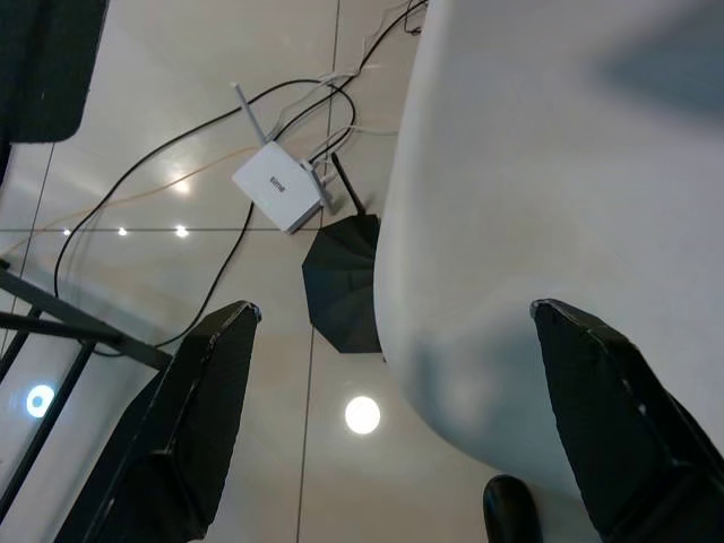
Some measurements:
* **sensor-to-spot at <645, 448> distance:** 6.9 centimetres.
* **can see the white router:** Yes.
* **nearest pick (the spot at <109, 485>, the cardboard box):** No cardboard box visible.
